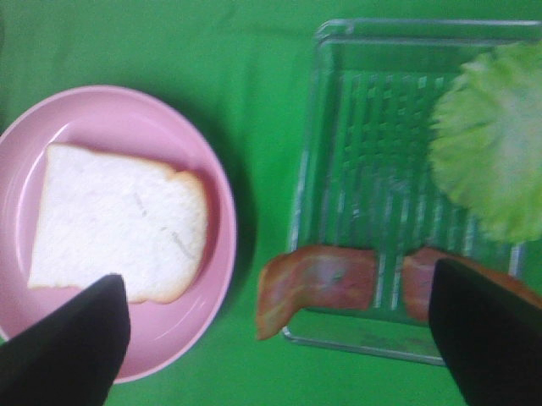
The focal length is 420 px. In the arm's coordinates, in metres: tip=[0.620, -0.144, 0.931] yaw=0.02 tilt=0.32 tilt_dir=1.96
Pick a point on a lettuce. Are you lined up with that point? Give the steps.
Lettuce: at (486, 144)
Going straight down, the gripper lands at: (295, 214)
Gap right in the picture ≈ 0.118 m
Gap up in the picture ≈ 0.050 m
Picture right, in the arm's axes = (cos(yaw), sin(yaw)) = (cos(0.02), sin(0.02)) = (1.000, 0.020)
Picture up, in the arm's axes = (-sin(yaw), cos(yaw)) = (-0.020, 1.000)
Move = gap right × picture right + gap up × picture up = 0.118 × (1.000, 0.020) + 0.050 × (-0.020, 1.000) = (0.117, 0.052) m
New position = tip + move = (0.620, -0.144) + (0.117, 0.052) = (0.737, -0.092) m
Distance to move = √(0.117² + 0.052²) = 0.128 m
Lined up (within 0.02 m)? 0.128 ≥ 0.02, so no
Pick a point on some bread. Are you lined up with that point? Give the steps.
Bread: at (127, 216)
Going straight down, the gripper lands at: (295, 214)
Gap right in the picture ≈ -0.117 m
Gap up in the picture ≈ -0.001 m
Picture right, in the arm's axes = (cos(yaw), sin(yaw)) = (cos(0.02), sin(0.02)) = (1.000, 0.020)
Picture up, in the arm's axes = (-sin(yaw), cos(yaw)) = (-0.020, 1.000)
Move = gap right × picture right + gap up × picture up = -0.117 × (1.000, 0.020) + (-0.001) × (-0.020, 1.000) = (-0.117, -0.003) m
New position = tip + move = (0.620, -0.144) + (-0.117, -0.003) = (0.503, -0.147) m
Distance to move = √((-0.117)² + (-0.003)²) = 0.117 m
Lined up (within 0.02 m)? 0.117 ≥ 0.02, so no
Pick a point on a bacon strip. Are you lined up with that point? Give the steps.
Bacon strip: at (317, 275)
Going straight down, the gripper lands at: (295, 214)
Gap right in the picture ≈ 0.016 m
Gap up in the picture ≈ -0.041 m
Picture right, in the arm's axes = (cos(yaw), sin(yaw)) = (cos(0.02), sin(0.02)) = (1.000, 0.020)
Picture up, in the arm's axes = (-sin(yaw), cos(yaw)) = (-0.020, 1.000)
Move = gap right × picture right + gap up × picture up = 0.016 × (1.000, 0.020) + (-0.041) × (-0.020, 1.000) = (0.017, -0.041) m
New position = tip + move = (0.620, -0.144) + (0.017, -0.041) = (0.637, -0.185) m
Distance to move = √(0.017² + (-0.041)²) = 0.044 m
Lined up (within 0.02 m)? 0.044 ≥ 0.02, so no
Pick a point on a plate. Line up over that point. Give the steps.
Plate: at (110, 118)
Going straight down, the gripper lands at: (295, 214)
Gap right in the picture ≈ -0.140 m
Gap up in the picture ≈ 0.070 m
Picture right, in the arm's axes = (cos(yaw), sin(yaw)) = (cos(0.02), sin(0.02)) = (1.000, 0.020)
Picture up, in the arm's axes = (-sin(yaw), cos(yaw)) = (-0.020, 1.000)
Move = gap right × picture right + gap up × picture up = -0.140 × (1.000, 0.020) + 0.070 × (-0.020, 1.000) = (-0.141, 0.067) m
New position = tip + move = (0.620, -0.144) + (-0.141, 0.067) = (0.479, -0.077) m
Distance to move = √((-0.141)² + 0.067²) = 0.156 m
Lined up before the move (within 0.02 m)? 0.156 ≥ 0.02, so no
